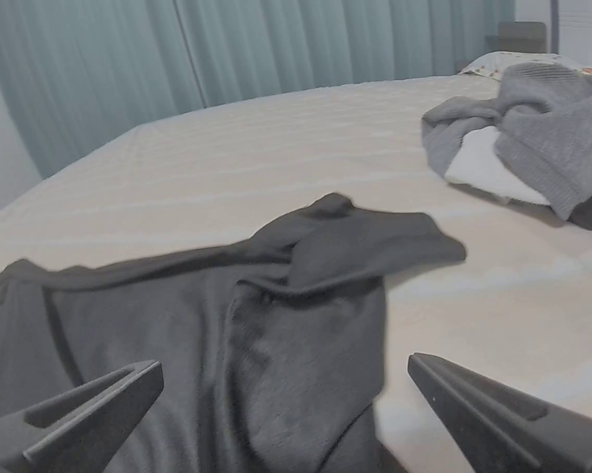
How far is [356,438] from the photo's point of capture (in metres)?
0.096

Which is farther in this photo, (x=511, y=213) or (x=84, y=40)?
(x=84, y=40)

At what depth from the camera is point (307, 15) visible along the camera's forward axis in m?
1.021

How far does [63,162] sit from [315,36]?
195.6 centimetres

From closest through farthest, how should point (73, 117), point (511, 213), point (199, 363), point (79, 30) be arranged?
point (199, 363) → point (511, 213) → point (79, 30) → point (73, 117)

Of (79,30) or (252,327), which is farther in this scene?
(79,30)

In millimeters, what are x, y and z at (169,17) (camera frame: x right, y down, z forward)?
(-620, -1094, 1016)

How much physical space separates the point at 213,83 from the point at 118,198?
1.142 metres

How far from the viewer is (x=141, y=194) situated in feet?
1.158

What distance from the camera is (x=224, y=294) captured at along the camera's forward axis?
0.170 m

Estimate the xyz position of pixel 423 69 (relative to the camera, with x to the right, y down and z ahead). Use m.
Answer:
(0.642, -0.817, 1.131)

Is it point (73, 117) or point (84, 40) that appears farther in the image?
point (73, 117)

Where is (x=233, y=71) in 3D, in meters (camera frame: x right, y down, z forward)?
(-0.305, -0.828, 1.193)

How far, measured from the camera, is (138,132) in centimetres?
95.2

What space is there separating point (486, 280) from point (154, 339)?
21.0cm

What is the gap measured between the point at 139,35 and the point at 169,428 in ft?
5.503

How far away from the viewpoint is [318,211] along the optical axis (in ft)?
0.678

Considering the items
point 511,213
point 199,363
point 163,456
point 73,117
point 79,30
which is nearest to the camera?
point 163,456

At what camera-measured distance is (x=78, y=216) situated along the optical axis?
339 mm

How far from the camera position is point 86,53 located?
1097 mm

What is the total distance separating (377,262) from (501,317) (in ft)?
0.260

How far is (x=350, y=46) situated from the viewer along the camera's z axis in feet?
3.606

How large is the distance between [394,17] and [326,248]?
139.6 centimetres
